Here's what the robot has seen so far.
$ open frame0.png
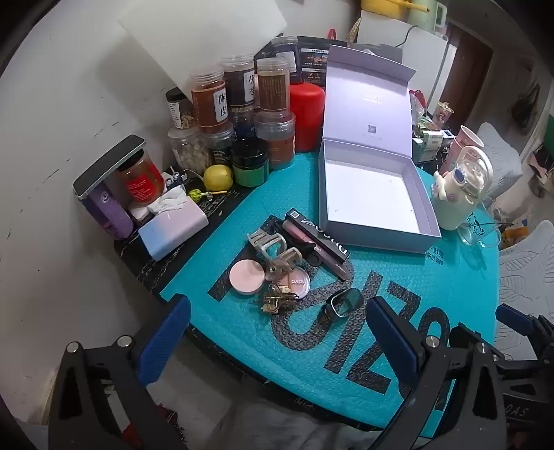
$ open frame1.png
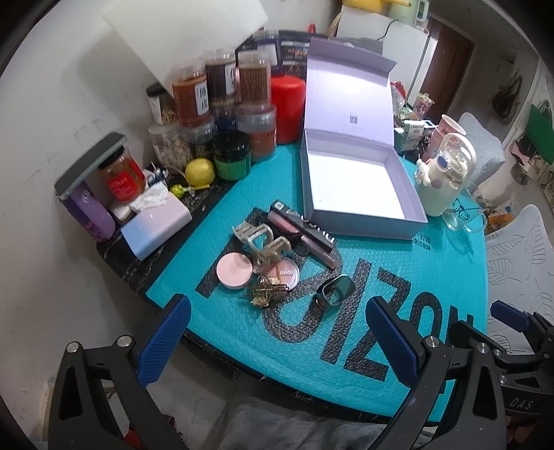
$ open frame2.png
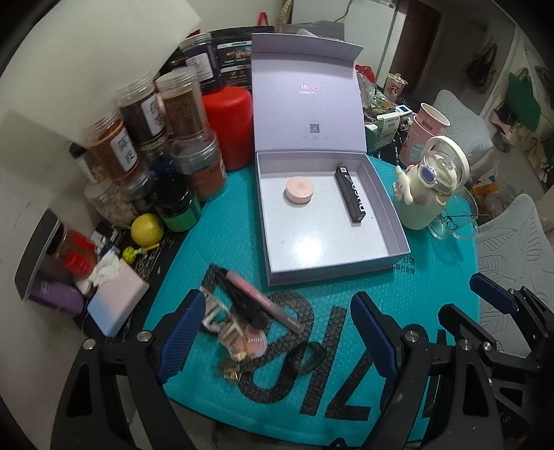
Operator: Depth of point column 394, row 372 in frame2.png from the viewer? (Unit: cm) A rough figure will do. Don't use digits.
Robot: six centimetres
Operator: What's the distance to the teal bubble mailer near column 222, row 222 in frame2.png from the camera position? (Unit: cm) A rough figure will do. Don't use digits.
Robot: thirty-six centimetres
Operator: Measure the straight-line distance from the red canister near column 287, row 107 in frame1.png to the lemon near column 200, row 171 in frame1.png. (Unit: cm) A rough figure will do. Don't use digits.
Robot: twenty-two centimetres
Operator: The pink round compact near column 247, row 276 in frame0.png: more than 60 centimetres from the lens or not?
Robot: no
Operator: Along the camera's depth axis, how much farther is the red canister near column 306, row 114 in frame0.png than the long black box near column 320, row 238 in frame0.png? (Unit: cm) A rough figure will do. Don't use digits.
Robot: seven centimetres
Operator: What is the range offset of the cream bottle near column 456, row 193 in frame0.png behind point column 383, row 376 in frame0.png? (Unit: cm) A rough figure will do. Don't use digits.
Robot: six centimetres
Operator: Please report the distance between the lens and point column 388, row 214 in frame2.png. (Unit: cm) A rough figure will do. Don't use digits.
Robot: thirty-four centimetres
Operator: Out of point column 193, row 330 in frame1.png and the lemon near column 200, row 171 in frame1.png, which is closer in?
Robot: point column 193, row 330 in frame1.png
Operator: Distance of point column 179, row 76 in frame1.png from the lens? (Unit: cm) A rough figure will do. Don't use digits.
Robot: twenty-four centimetres
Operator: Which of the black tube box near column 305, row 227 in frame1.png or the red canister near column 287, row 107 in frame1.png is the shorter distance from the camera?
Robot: the black tube box
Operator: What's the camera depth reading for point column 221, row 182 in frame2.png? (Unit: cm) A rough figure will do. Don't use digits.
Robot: thirty-seven centimetres
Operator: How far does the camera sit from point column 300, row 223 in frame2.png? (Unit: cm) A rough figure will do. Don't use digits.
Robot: thirty-six centimetres
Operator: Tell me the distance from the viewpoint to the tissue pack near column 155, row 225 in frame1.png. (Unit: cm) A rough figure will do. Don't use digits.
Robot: thirty centimetres
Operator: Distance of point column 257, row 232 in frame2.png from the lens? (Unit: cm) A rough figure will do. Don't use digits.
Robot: thirty-five centimetres
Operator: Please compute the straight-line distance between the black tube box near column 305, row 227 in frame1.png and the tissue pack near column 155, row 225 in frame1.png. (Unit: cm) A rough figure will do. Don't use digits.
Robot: twenty-four centimetres
